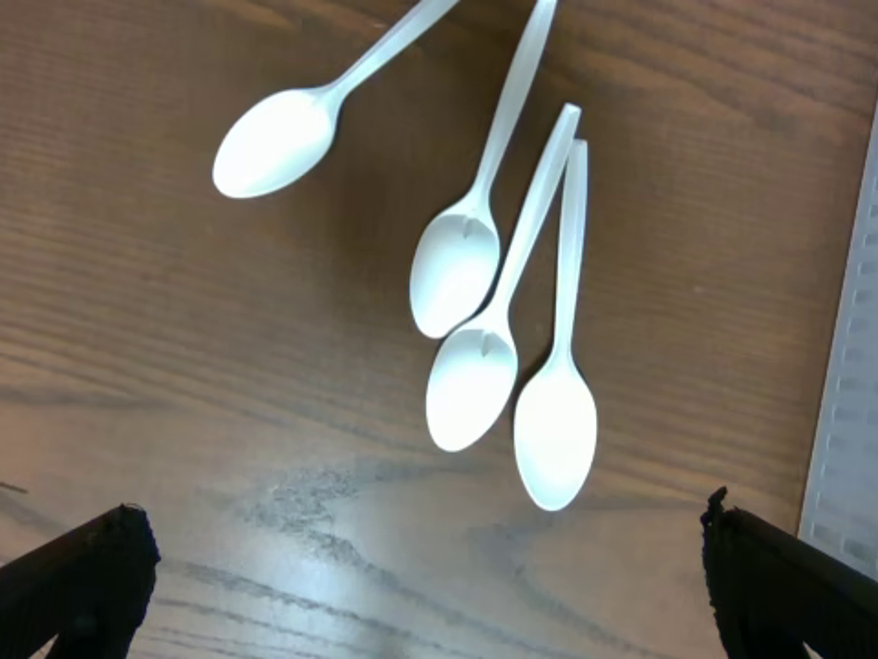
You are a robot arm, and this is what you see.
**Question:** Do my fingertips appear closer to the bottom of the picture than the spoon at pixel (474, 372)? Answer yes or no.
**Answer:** Yes.

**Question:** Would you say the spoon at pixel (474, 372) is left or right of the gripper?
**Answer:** I'm going with right.

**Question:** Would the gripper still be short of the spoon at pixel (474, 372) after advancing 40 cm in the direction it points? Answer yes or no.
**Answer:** No.

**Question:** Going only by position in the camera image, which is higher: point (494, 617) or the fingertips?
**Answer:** The fingertips are higher in the camera image.

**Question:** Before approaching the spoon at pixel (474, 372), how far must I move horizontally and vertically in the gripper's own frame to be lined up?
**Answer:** Shift 2.4 cm to the right and 6.4 cm down.

